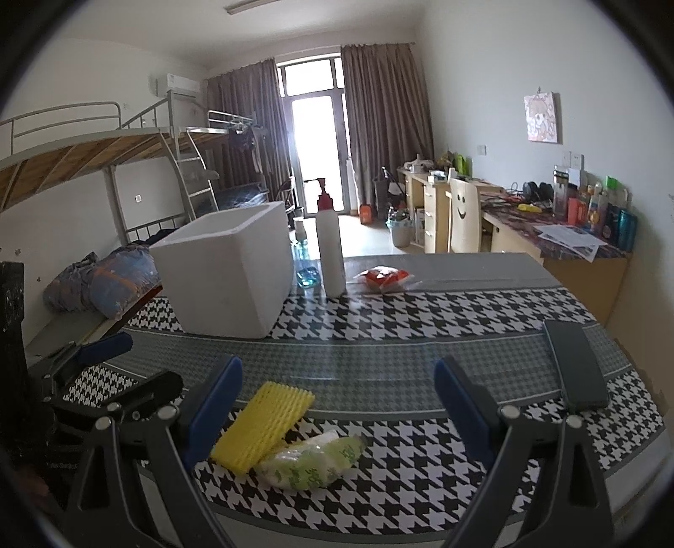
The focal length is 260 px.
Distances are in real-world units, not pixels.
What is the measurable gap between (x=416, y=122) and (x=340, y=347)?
3.780m

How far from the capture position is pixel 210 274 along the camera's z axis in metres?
0.310

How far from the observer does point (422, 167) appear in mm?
2549

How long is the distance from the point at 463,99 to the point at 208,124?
2.511 m

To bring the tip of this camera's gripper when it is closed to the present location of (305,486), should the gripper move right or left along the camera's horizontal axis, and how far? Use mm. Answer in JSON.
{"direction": "left", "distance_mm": 26}

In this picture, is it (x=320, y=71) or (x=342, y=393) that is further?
(x=320, y=71)

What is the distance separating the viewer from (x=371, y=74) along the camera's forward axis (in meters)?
2.723

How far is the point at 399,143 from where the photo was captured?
10.547 feet

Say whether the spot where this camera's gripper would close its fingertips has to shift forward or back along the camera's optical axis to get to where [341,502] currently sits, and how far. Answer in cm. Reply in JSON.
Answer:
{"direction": "forward", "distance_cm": 2.7}

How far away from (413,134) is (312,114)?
1.524 m

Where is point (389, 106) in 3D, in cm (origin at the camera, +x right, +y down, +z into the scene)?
(73.8, -255.8, 295.1)

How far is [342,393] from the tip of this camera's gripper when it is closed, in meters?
0.156

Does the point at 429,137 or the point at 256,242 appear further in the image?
the point at 429,137

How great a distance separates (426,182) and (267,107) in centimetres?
279.6

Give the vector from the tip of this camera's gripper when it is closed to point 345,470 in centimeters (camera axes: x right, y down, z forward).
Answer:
(0.5, 11.3, 4.4)

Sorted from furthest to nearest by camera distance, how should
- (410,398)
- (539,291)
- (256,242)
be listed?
(539,291)
(256,242)
(410,398)

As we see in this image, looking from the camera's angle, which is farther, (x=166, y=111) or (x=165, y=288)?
(x=166, y=111)

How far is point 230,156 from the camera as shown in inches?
134.56

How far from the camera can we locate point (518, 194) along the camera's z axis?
110.8cm

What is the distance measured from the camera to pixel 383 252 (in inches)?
99.97

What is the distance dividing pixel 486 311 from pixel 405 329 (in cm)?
13.8

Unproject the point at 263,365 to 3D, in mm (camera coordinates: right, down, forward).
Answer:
(-95, 100, 312)

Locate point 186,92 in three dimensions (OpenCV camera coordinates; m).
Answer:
(-2.127, -2.746, 2.381)

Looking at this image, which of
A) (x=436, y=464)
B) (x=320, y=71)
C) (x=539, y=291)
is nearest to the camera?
(x=436, y=464)

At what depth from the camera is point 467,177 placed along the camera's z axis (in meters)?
1.965

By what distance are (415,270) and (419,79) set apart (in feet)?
12.463

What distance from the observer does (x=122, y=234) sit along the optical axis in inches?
75.29
